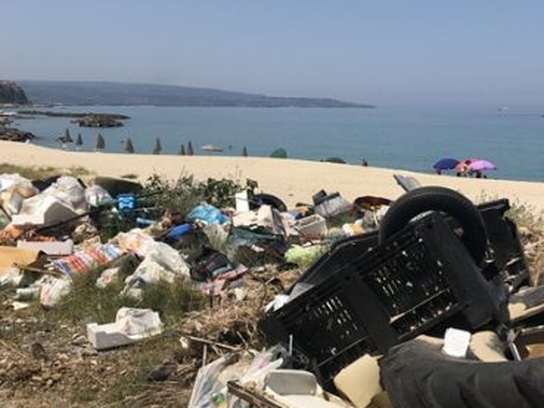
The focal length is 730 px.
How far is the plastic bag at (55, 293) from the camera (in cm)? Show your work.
Opposite edges: (39, 289), (71, 289)
True size ≈ 29.5 cm
Size in the image = 71 - 39 = 32 px
Distance from the camera = focal length · true size / size in the image = 730 · 29.5 / 32 = 673.0 cm
